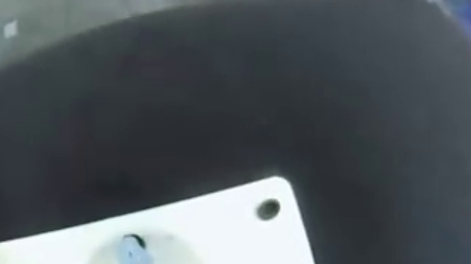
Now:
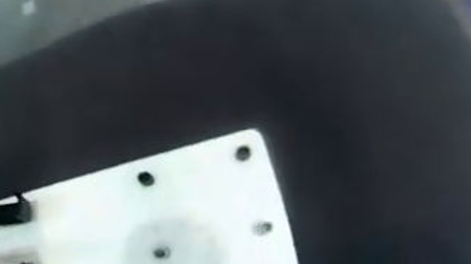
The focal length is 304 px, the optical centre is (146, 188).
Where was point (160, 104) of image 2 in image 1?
[155, 138]
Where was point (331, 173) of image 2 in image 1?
[374, 230]
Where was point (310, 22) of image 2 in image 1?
[337, 42]
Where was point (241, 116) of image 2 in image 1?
[259, 159]
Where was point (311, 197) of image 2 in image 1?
[352, 263]
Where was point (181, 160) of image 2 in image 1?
[185, 217]
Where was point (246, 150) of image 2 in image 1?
[273, 205]
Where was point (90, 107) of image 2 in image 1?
[62, 138]
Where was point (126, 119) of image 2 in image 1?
[108, 156]
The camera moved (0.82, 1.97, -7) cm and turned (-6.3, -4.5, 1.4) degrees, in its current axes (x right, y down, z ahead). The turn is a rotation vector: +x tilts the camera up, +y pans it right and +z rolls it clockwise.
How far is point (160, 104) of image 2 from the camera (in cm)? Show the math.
In image 1: (155, 138)
Lens distortion: small
Without the rotation = (155, 138) rotated by (6.3, 4.5, -1.4) degrees = (178, 102)
Shift in x = 178 − 160 = 18 px
Pixels from centre = 178 − 146 = 32 px
Depth = (focal length × move right − pixels from centre × move ahead) ÷ shift = (304 × 0.82 − 32 × (-7)) ÷ 18 = (249.28 − (-224)) ÷ 18 = 473.28 ÷ 18 = 26.3 cm
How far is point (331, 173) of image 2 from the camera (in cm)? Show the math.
In image 1: (374, 230)
Lens distortion: too large to triangulate
Depth by eye ≈ 21.2 cm
